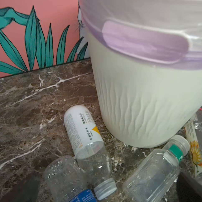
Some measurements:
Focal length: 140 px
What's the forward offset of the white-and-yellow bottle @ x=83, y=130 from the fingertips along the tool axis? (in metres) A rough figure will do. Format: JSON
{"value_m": 0.18}
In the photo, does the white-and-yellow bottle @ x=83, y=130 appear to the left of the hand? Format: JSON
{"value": true}
